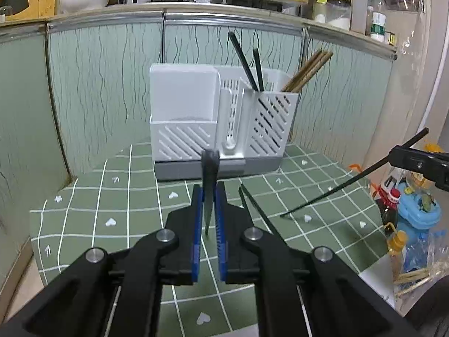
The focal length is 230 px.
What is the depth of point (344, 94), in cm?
70.3
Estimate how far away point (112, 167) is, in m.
0.40
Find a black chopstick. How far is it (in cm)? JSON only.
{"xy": [231, 34], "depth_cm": 28.0}
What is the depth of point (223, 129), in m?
0.36
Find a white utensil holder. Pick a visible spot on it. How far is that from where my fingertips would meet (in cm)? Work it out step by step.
Where the fingertips would meet: pixel (205, 196), depth ≈ 13.1 cm
White utensil holder: pixel (252, 123), depth ≈ 36.0 cm
Forward = object depth − fingertip depth = 36.0 − 13.1 = 22.9 cm
Right of the fingertips ≈ 7.5 cm
Down from the fingertips ≈ -5.7 cm
Distance = √(forward² + right² + down²) = √(22.9² + 7.5² + (-5.7)²) = 24.8 cm
